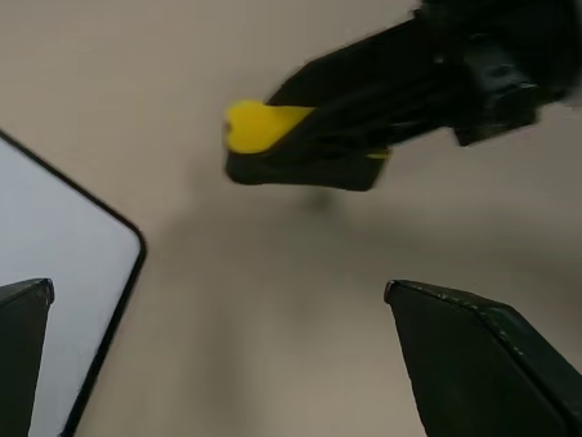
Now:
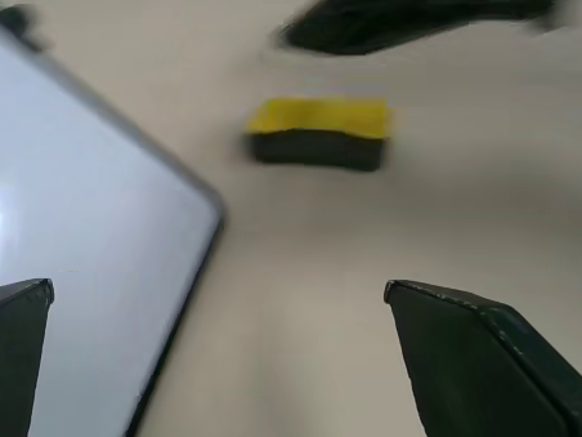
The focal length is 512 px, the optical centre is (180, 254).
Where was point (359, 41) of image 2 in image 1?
moved
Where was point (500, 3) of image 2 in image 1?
moved
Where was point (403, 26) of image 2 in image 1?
moved
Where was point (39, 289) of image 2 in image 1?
on the gripper
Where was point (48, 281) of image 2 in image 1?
on the gripper
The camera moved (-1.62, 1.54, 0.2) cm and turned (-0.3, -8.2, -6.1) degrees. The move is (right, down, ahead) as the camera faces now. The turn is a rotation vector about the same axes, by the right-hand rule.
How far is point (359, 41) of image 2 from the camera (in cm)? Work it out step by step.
In image 1: it moved, so can't triangulate
Depth ≈ 19.9 cm
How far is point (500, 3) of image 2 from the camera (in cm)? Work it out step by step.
In image 1: it moved, so can't triangulate
Depth ≈ 17.2 cm
